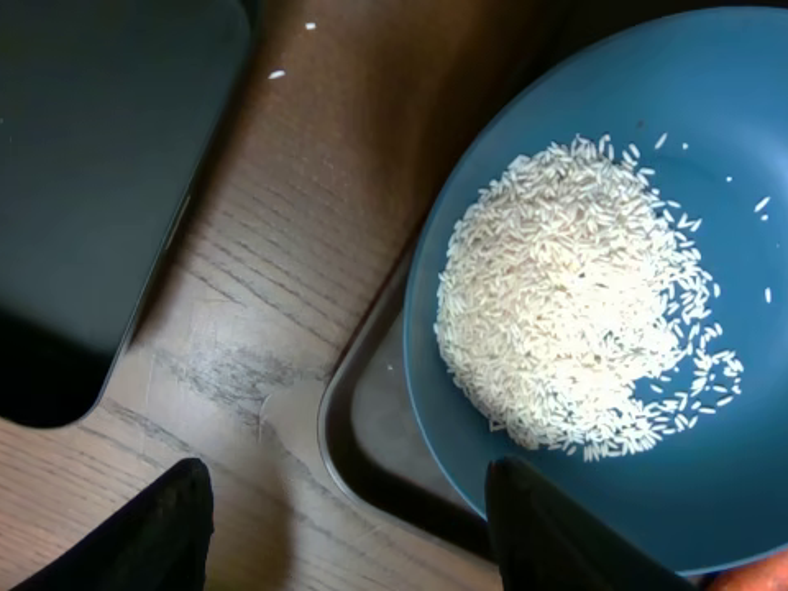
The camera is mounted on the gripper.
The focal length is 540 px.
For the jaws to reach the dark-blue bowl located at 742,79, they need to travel 5.5 inches to the right, 2.3 inches up and 5.2 inches forward.
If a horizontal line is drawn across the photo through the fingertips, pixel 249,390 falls above it.
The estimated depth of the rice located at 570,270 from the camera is 8.5 inches.
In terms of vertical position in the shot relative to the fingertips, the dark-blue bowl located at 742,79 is further up.
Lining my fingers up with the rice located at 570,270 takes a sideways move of 3.5 inches to the right.
